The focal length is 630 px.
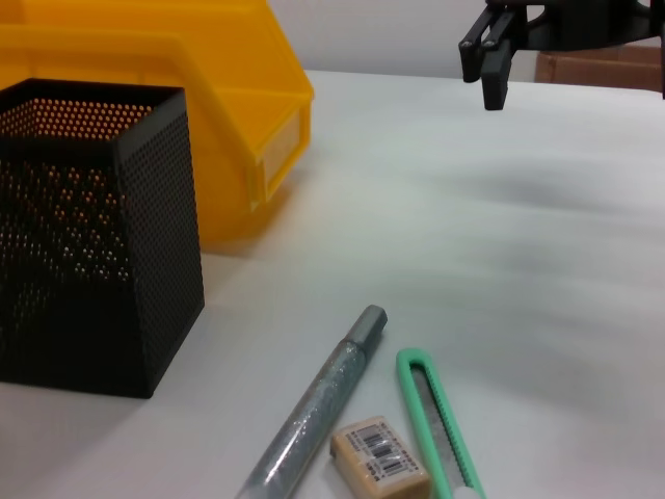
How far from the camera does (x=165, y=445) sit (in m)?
0.236

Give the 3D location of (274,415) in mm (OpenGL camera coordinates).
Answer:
(-20, -64, -250)

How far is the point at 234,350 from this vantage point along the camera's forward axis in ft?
0.936

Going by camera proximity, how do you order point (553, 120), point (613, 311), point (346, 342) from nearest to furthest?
point (346, 342)
point (613, 311)
point (553, 120)

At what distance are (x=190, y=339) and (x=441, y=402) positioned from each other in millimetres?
117

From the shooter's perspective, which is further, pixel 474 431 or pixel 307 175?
pixel 307 175

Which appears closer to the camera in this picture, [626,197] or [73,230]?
[73,230]

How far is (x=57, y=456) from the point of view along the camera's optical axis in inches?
9.10

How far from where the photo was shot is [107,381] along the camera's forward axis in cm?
25.5

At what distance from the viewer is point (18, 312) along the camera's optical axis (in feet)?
0.805

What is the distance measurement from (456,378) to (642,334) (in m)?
0.099

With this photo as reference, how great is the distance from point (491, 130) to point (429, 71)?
9.14 inches

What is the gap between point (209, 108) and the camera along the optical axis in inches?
12.58

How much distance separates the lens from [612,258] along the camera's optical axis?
0.363m

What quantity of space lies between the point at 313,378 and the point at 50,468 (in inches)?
4.10

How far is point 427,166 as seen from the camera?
0.485 meters

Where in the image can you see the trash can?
(249, 125)

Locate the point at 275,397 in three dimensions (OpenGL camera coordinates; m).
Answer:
(-0.020, -0.059, -0.259)
